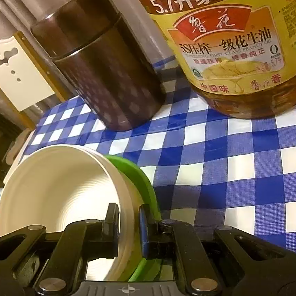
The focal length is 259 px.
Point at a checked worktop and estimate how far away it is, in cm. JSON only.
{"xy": [284, 168], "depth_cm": 20.6}
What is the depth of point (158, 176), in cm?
28.8
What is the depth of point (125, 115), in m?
0.36
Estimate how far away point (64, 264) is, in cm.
6.6
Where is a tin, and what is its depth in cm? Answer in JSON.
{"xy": [101, 61], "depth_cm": 31.0}
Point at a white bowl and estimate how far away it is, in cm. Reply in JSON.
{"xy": [56, 189], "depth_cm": 20.1}
